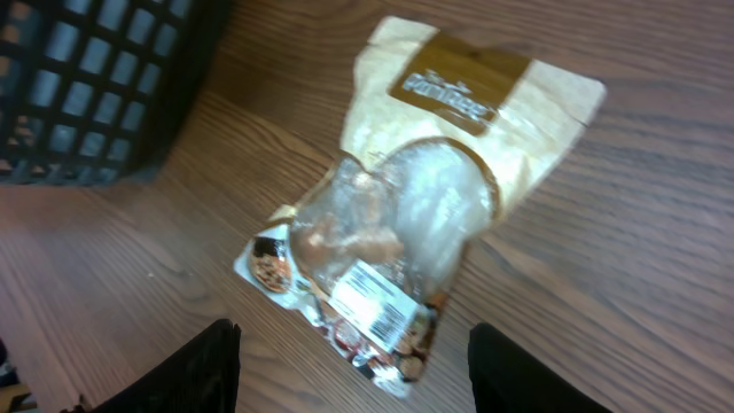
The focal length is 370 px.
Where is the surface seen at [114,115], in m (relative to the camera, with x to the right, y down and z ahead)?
(-0.215, -0.077, 0.317)

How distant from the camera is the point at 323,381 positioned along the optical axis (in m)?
0.273

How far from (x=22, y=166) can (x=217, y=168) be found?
14.4cm

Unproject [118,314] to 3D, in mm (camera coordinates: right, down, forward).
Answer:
(-265, 119, 399)

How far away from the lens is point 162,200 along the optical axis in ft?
1.269

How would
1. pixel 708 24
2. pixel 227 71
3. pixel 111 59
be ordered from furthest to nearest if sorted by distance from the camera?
pixel 227 71
pixel 111 59
pixel 708 24

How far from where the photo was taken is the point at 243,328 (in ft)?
1.034

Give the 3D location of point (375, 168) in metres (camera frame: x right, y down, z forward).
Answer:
(0.008, -0.024, 0.242)

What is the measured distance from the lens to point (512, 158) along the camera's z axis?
219mm

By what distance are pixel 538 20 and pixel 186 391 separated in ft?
0.876

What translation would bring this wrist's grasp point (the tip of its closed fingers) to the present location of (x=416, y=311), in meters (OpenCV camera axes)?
(0.032, 0.029, 0.127)

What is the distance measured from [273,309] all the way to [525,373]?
26.3 cm

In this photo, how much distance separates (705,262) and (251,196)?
308 millimetres

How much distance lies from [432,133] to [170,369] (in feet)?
0.629

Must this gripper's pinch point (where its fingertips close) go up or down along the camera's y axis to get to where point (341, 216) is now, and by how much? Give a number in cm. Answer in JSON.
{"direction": "up", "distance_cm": 2.7}

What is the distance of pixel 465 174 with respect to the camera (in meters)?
0.220

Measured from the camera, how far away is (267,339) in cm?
30.2

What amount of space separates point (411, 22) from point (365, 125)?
0.095m

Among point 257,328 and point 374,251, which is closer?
point 374,251

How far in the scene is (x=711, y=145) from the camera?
18.7 cm

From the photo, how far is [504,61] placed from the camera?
0.228 metres

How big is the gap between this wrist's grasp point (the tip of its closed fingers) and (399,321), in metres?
0.135

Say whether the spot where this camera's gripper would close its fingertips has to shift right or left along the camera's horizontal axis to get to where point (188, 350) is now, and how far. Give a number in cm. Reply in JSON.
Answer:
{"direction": "left", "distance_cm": 3.5}

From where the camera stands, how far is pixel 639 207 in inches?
7.80

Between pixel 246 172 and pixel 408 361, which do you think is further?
pixel 246 172

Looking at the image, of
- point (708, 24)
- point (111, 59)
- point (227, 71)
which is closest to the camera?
point (708, 24)
